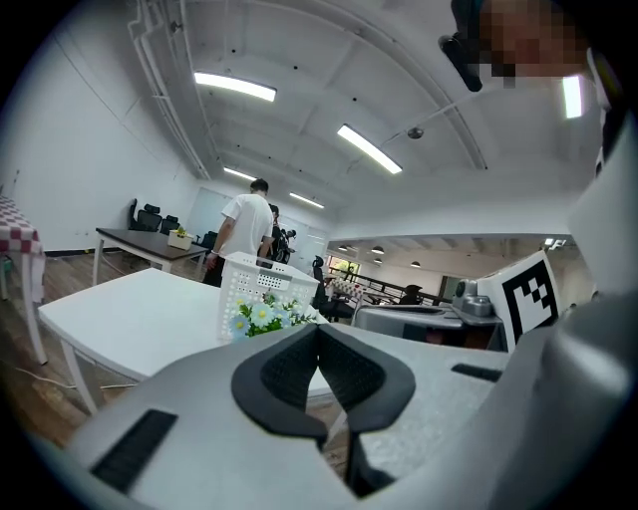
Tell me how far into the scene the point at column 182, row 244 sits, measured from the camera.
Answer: 1.18 m
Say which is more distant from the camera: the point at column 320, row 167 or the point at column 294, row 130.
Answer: the point at column 320, row 167
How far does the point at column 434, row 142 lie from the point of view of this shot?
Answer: 1.89 m
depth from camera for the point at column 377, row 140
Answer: 2.47 m
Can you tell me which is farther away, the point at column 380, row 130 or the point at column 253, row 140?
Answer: the point at column 253, row 140
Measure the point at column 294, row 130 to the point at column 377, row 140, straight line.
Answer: 1.84 m
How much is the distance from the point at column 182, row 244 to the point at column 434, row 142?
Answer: 3.91 m
